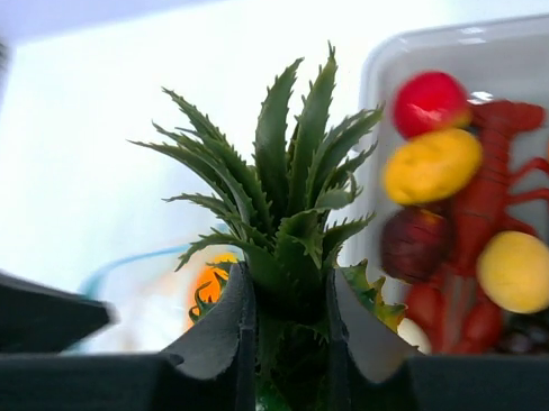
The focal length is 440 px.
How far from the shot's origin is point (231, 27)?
2.066ft

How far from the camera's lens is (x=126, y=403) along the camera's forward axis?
0.032 m

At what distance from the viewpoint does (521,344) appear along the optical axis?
0.347m

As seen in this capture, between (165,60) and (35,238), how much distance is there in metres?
0.334

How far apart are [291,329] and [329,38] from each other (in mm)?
506

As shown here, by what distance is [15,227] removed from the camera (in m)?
0.706

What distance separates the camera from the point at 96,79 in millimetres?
714

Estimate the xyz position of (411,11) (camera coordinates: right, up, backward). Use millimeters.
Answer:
(165, 233, -526)

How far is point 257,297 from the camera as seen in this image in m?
0.114

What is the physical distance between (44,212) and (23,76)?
268 mm

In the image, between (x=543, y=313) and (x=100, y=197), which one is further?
(x=100, y=197)

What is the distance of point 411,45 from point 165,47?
1.285ft

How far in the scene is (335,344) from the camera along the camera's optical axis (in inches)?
3.30

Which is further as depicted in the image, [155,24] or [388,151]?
[155,24]

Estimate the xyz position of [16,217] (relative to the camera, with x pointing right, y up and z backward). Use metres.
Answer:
(-0.405, -0.019, -0.712)

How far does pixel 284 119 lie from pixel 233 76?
507mm

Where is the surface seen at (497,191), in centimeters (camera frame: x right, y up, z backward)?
(20.6, 1.3, -39.4)

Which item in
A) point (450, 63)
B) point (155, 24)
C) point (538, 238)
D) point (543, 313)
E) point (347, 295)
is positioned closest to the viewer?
point (347, 295)

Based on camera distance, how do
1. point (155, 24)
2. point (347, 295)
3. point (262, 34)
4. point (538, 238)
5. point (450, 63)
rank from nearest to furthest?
1. point (347, 295)
2. point (538, 238)
3. point (450, 63)
4. point (262, 34)
5. point (155, 24)

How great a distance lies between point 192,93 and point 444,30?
350mm

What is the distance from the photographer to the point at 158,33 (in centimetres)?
68.4

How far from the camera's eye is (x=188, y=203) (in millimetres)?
586

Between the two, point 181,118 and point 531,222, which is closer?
point 531,222
